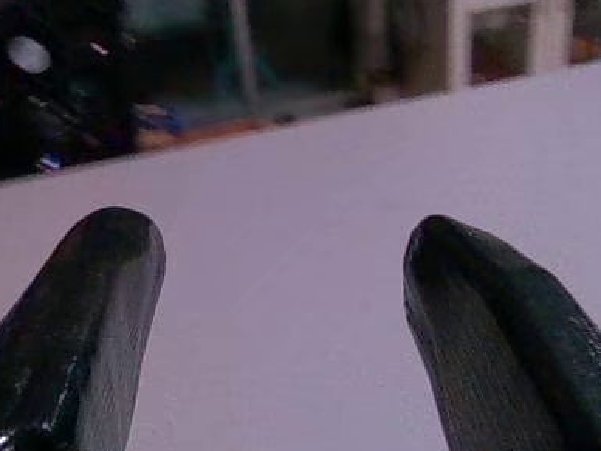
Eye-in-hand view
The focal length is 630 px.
**How far into the scene is the surface at 476,298, counting from the camera in cm? Use a full sentence.**
The distance from the camera to the surface at 476,298 is 8.1 centimeters.

**The surface at 93,107 — depth in cm? Use a full sentence.**
The surface at 93,107 is at a depth of 82.8 centimeters.

**depth from camera for the surface at 559,377
(Unit: cm) Use a full sentence.**
From the viewpoint of this photo, the surface at 559,377 is 6.6 centimeters away.

